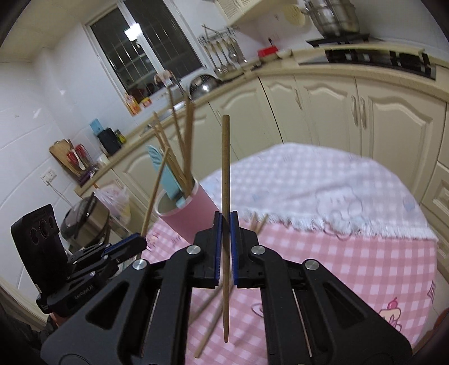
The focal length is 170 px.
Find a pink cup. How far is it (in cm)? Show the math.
Pixel: (194, 217)
Edge pixels: (168, 225), (205, 192)
Size in pixels = √((205 - 168)² + (225 - 192)²) = 50 px
Actual size ≈ 7.3 cm
Distance = focal length × actual size / size in pixels = 170 × 7.3 / 50 = 24.8 cm
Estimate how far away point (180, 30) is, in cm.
129.9
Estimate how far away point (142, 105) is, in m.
1.513
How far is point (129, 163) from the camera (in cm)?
113.0
